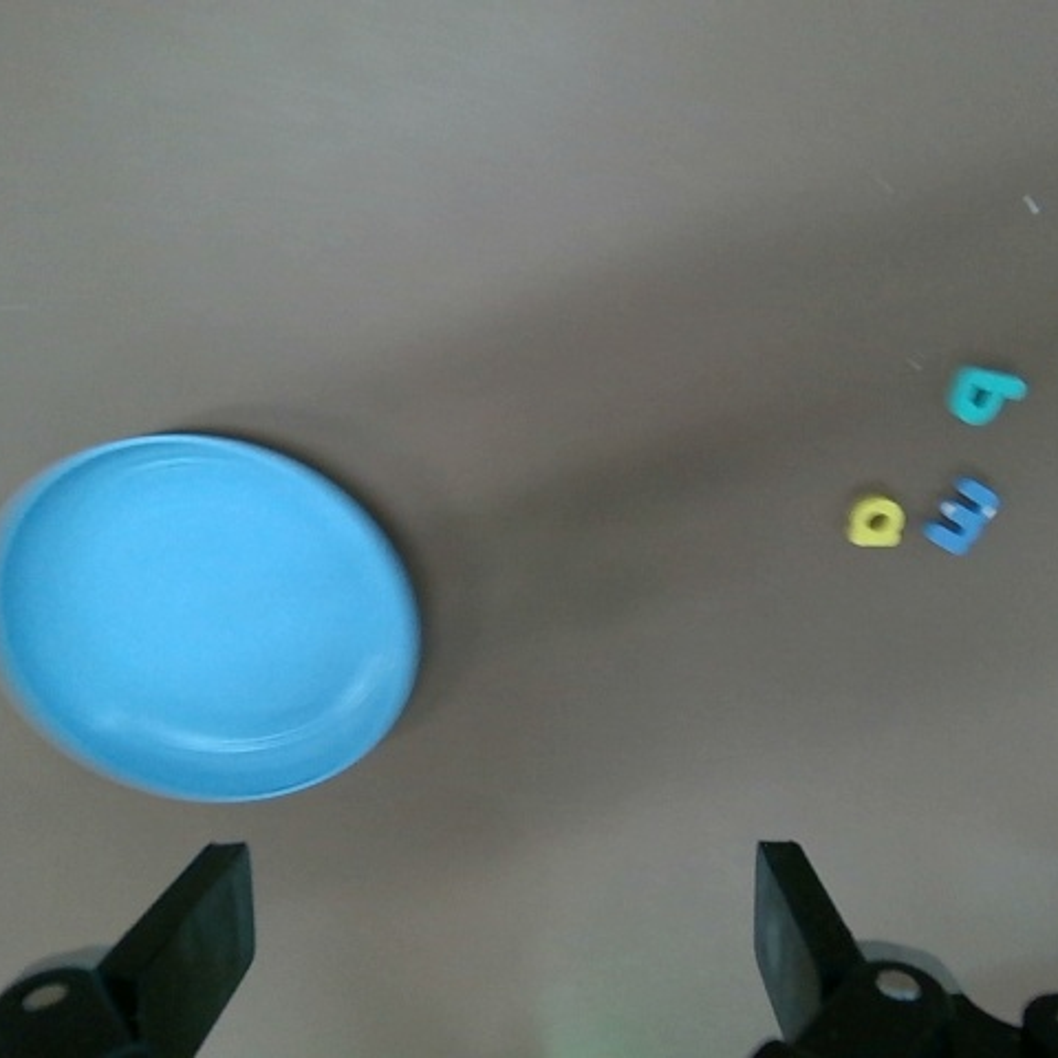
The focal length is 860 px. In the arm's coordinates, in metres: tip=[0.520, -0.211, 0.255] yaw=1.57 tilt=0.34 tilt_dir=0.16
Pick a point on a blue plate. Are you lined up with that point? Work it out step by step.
Blue plate: at (197, 611)
Spot straight below the gripper: (503, 437)
Offset right in the image ~ -0.157 m
Offset up in the image ~ -0.081 m
Image right, in the arm's axes = (cos(yaw), sin(yaw)) = (cos(1.57), sin(1.57)) = (0.001, 1.000)
Image up, in the arm's axes = (-sin(yaw), cos(yaw)) = (-1.000, 0.001)
Move = offset right * image right + offset up * image up = -0.157 * (0.001, 1.000) + (-0.081) * (-1.000, 0.001) = (0.081, -0.157) m
New position = tip + move = (0.520, -0.211) + (0.081, -0.157) = (0.601, -0.368) m
Distance to move = sqrt(0.081**2 + (-0.157)**2) = 0.177 m
Lined up (within 0.02 m)? 0.177 >= 0.02, so no
